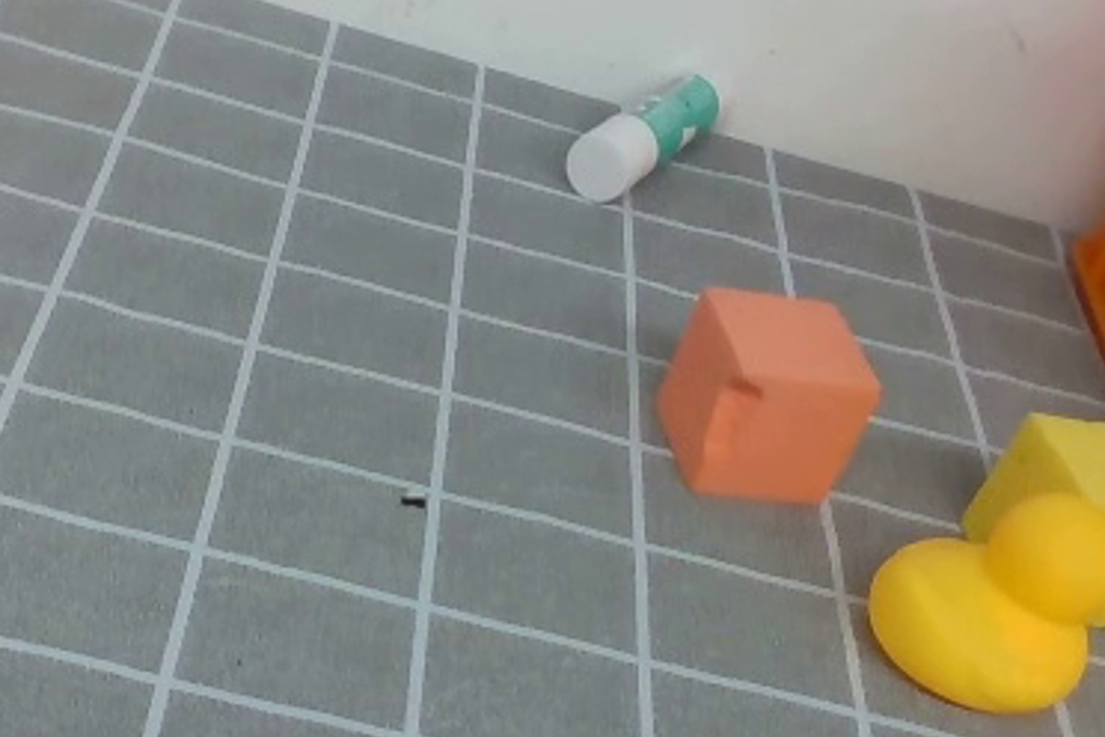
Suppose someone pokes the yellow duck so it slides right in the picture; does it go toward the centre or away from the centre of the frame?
Away from the centre
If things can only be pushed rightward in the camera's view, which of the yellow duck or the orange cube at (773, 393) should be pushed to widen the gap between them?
The yellow duck
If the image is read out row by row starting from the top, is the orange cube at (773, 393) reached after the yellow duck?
No
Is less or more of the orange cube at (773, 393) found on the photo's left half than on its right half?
Less
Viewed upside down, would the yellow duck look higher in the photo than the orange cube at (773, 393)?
Yes
